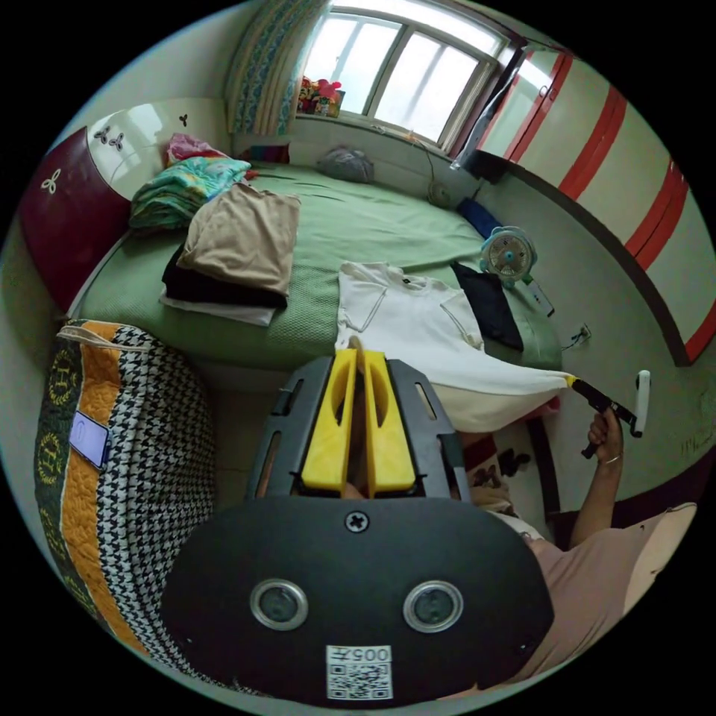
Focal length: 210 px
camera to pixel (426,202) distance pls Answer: Roughly 159.4 cm from the viewpoint.
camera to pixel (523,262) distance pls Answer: Roughly 95.5 cm from the viewpoint.
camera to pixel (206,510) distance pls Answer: Roughly 53.4 cm from the viewpoint.
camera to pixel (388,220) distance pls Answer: Roughly 105.3 cm from the viewpoint.
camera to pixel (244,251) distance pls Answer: Roughly 44.1 cm from the viewpoint.
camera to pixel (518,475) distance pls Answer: Roughly 114.9 cm from the viewpoint.
